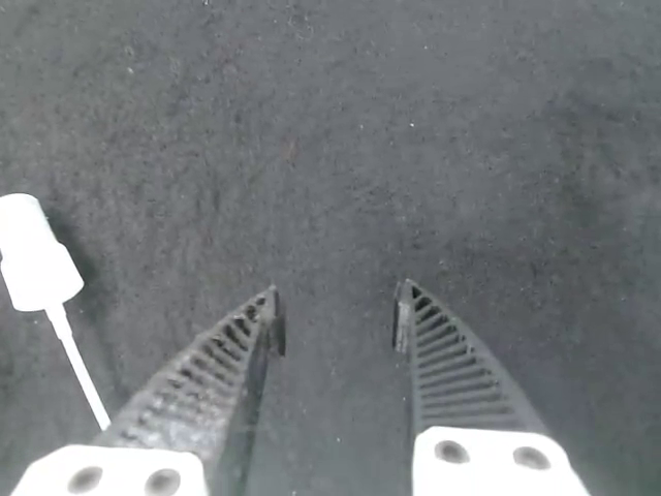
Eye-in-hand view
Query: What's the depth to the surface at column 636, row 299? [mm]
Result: 173 mm, roughly.
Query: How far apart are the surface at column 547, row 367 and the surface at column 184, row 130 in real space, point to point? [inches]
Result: Straight line: 6.6 in.
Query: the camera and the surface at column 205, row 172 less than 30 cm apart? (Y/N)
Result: Y
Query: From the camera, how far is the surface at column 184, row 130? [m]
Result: Roughly 0.196 m from the viewpoint.
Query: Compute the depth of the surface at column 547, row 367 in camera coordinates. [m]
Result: Looks like 0.169 m.
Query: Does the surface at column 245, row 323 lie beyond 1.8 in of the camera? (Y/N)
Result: Y
